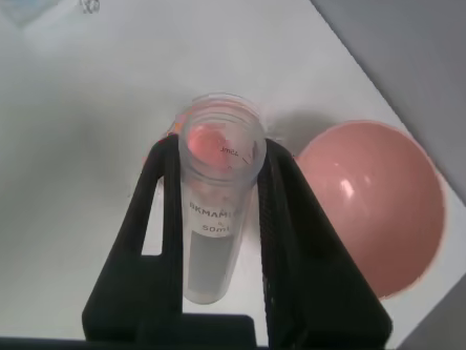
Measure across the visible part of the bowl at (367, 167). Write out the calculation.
Real size: about 14.7 cm
Opposite edges: (342, 124), (425, 270)
Apparent size = sqrt((425 - 342)^2 + (270 - 124)^2) = 168 px
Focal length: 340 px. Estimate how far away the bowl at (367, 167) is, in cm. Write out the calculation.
Distance = focal length * real size / apparent size = 340 * 14.7 / 168 = 29.8 cm
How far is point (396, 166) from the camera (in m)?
0.31
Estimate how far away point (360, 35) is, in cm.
34.2
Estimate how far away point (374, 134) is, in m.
0.29
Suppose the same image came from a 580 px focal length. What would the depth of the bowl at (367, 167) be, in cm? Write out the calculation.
Distance = focal length * real size / apparent size = 580 * 14.7 / 168 = 50.8 cm
